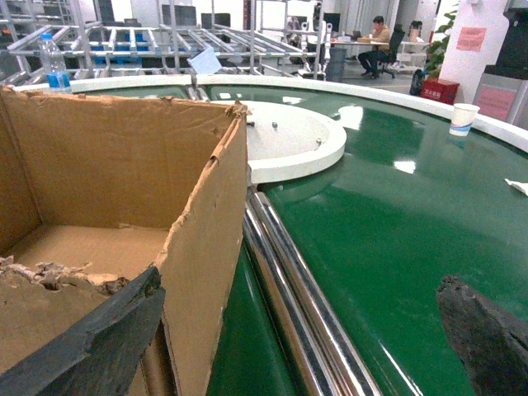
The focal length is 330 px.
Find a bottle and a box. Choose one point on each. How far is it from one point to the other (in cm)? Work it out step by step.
Bottle: at (52, 58), depth ≈ 105.5 cm
Box: at (120, 185), depth ≈ 46.1 cm
Offset across the image ≈ 65.8 cm
Depth offset = 105.5 − 46.1 = 59.4 cm
Straight-line distance = √(offset across the image² + depth offset²) = √(65.8² + 59.4²) = 88.6 cm
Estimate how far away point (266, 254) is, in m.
0.478
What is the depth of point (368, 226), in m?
0.566
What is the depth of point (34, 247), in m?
0.449
